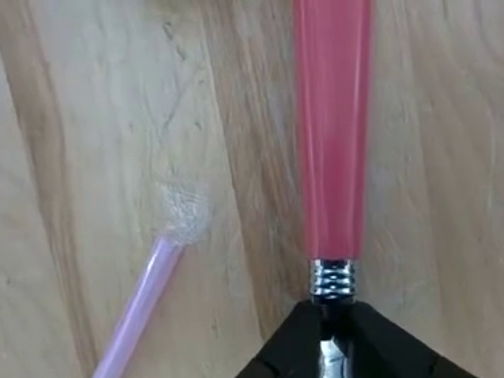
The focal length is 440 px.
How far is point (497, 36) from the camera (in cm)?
7.6
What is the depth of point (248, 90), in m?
0.077
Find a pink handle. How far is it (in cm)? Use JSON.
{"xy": [334, 219], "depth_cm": 8.0}
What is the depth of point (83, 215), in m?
0.081
